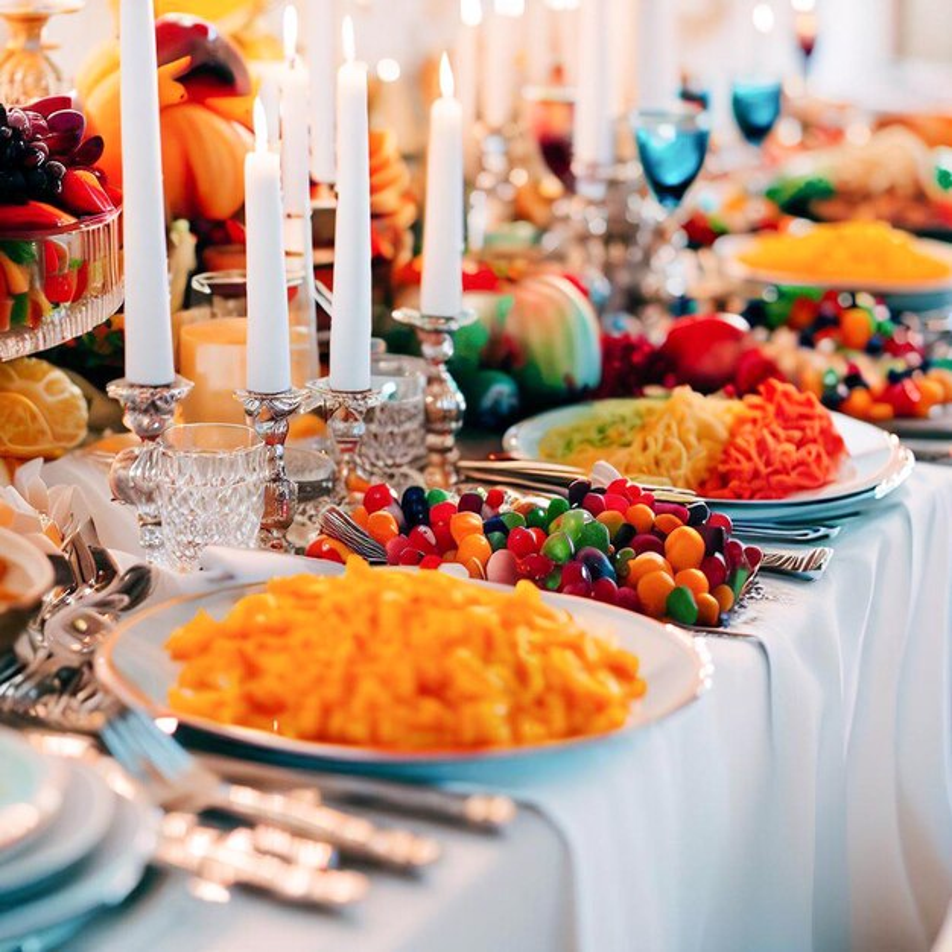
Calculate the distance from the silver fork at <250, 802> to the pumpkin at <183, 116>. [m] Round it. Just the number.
0.7
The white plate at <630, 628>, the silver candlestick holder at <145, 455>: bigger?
white plate
